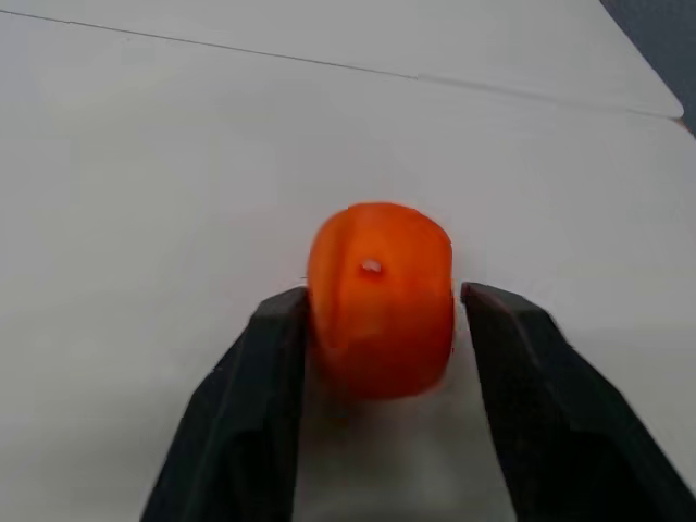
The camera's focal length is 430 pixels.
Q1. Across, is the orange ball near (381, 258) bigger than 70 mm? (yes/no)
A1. no

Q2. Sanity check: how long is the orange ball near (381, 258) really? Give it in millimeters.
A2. 44

